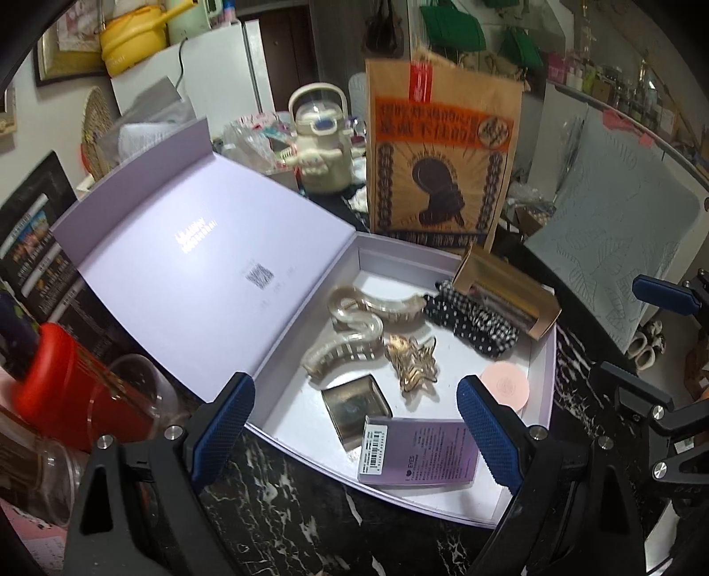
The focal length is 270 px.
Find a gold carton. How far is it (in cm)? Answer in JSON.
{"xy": [510, 297], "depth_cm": 20.3}
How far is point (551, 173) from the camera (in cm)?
115.0
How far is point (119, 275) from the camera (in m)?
0.180
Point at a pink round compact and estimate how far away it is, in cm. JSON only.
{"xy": [508, 383], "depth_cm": 19.9}
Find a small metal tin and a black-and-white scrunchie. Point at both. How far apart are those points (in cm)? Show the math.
Small metal tin: at (355, 406), depth ≈ 19.6 cm
Black-and-white scrunchie: at (474, 324), depth ≈ 23.7 cm
Gap in the image plane ≈ 12.6 cm
Depth gap = 23.7 − 19.6 = 4.1 cm
Distance = √(gap in the image plane² + depth gap²) = √(12.6² + 4.1²) = 13.3 cm
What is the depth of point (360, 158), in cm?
51.0
